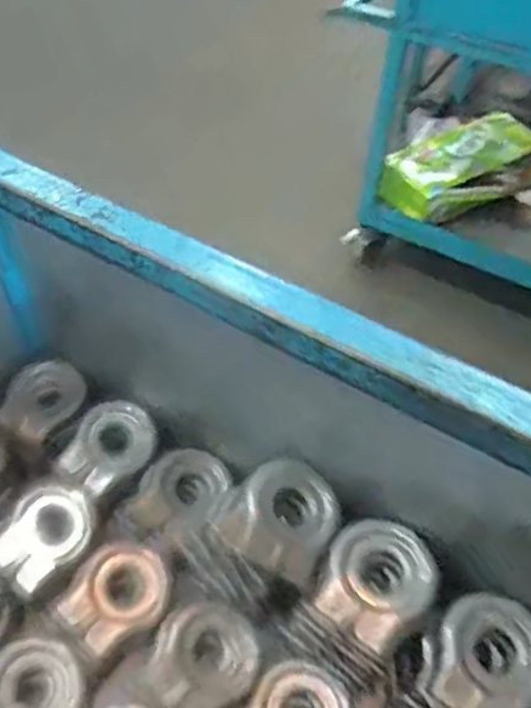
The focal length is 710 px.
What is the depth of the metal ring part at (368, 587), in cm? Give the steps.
Endpoints: (413, 531), (342, 628)
Actual size ≈ 11.4 cm
Apparent size = √((413 - 342)² + (628 - 531)²) = 120 px
Depth = focal length · actual size / apparent size = 710 · 11.4 / 120 = 67.5 cm
